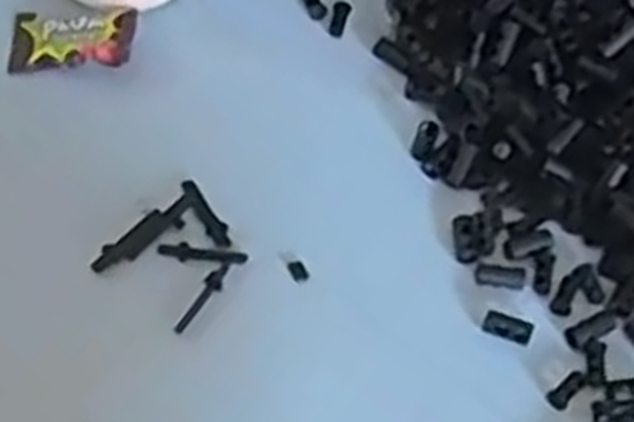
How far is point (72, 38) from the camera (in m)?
0.513
